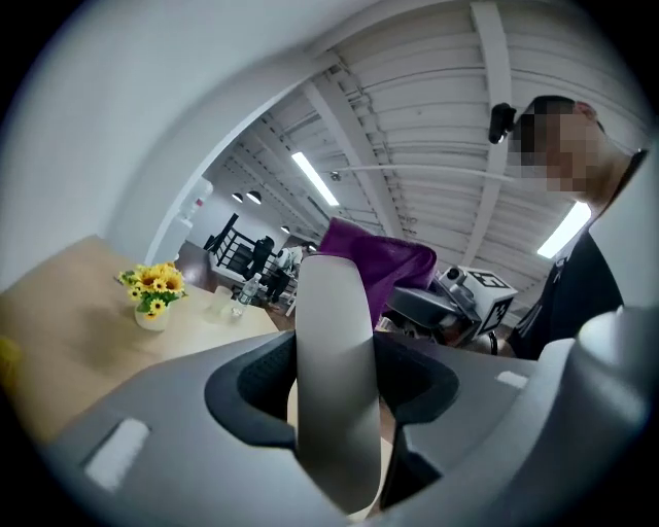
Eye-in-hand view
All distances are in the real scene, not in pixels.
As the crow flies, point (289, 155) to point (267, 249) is 2.1 m.
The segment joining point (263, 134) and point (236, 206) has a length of 3.2 m.
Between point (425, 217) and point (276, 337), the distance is 3.1 m.
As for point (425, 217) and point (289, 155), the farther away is point (289, 155).
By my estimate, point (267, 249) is 2.6 m from the camera.
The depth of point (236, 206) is 4.9 m.
